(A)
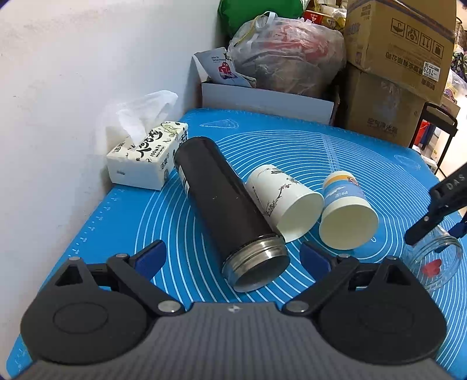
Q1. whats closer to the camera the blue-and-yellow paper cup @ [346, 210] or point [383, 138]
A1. the blue-and-yellow paper cup @ [346, 210]

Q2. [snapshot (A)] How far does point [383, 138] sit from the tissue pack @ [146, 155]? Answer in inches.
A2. 26.1 inches

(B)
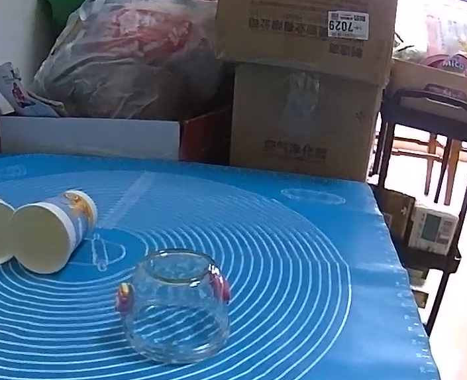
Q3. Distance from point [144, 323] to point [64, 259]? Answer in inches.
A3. 5.1 inches

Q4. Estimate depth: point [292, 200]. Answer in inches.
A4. 27.6 inches

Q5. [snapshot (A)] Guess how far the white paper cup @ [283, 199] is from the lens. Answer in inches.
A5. 8.5 inches

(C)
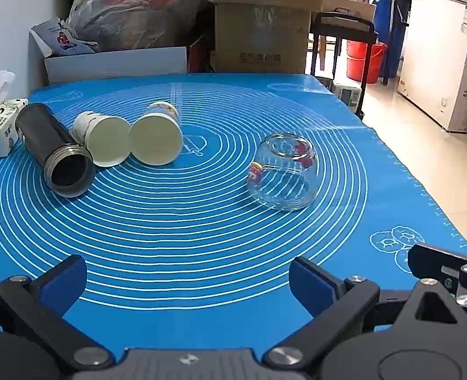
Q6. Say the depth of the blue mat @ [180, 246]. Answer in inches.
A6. 12.5 inches

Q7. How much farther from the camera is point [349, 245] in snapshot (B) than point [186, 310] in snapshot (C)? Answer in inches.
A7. 12.2 inches

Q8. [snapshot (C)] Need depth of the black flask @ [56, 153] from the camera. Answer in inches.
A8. 13.1 inches

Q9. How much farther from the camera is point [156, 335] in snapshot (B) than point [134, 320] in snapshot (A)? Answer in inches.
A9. 12.1 inches

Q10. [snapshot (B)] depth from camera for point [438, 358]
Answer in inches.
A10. 44.7 inches

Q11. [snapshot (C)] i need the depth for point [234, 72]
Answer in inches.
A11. 32.9 inches

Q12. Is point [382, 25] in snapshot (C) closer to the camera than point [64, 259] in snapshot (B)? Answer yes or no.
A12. no

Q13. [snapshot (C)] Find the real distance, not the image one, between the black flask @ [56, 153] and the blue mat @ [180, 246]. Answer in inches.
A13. 6.9 inches

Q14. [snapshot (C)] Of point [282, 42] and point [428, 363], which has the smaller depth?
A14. point [428, 363]

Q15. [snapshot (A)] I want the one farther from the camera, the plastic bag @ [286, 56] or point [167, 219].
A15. the plastic bag @ [286, 56]

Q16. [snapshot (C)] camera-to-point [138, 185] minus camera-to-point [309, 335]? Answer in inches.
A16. 12.7 inches

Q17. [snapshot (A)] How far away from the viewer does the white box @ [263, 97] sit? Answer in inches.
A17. 21.2 inches

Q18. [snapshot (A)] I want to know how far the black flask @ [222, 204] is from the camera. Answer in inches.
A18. 8.1 inches

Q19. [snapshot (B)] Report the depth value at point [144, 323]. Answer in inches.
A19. 14.4 inches

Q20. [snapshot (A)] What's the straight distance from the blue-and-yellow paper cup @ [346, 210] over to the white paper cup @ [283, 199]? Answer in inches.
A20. 2.7 inches

